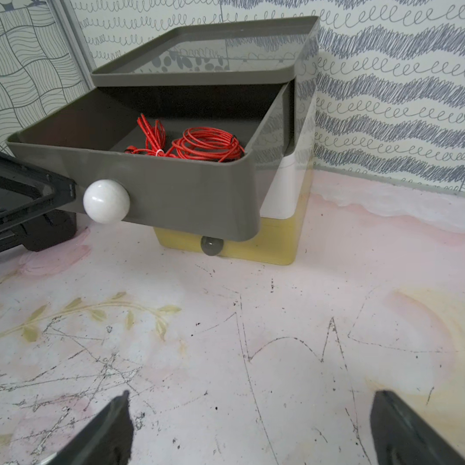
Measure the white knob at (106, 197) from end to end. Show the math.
Actual size ~ 2.6 cm
Edge pixels: (106, 179), (106, 222)
Size in the image = 222 - 179 = 43 px
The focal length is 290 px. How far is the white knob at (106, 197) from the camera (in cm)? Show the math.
Depth = focal length * actual size / size in the image = 290 * 2.6 / 43 = 17.5 cm
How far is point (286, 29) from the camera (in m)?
0.369
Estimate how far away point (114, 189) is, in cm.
18.8
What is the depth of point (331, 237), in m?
0.402
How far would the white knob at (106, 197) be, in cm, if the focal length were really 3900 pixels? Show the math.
Depth = focal length * actual size / size in the image = 3900 * 2.6 / 43 = 235.8 cm
